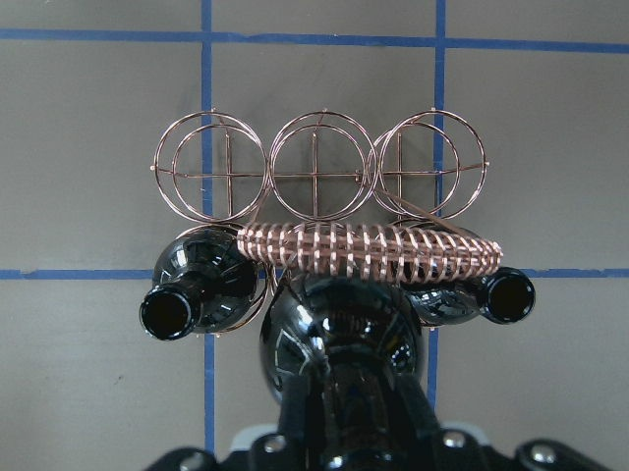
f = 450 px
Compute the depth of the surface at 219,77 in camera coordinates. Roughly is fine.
455 millimetres

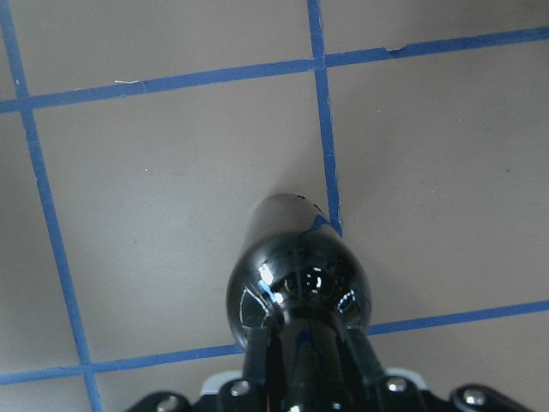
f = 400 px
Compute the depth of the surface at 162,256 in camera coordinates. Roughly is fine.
346 millimetres

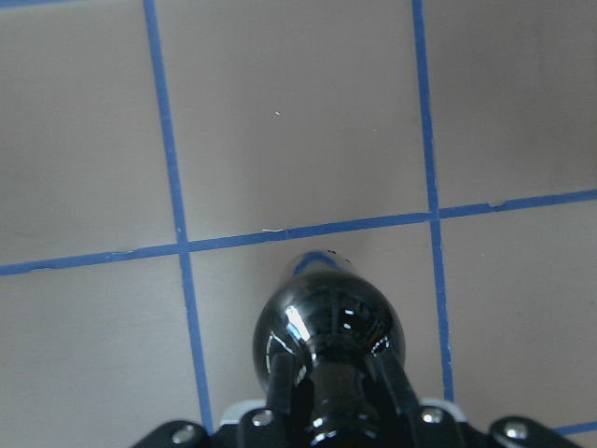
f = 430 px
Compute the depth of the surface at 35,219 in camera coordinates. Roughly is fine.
401 millimetres

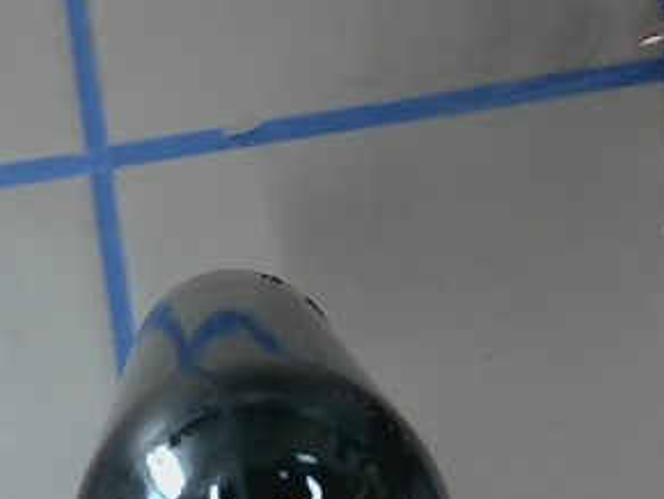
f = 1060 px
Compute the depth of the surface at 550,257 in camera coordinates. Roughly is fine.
461 millimetres

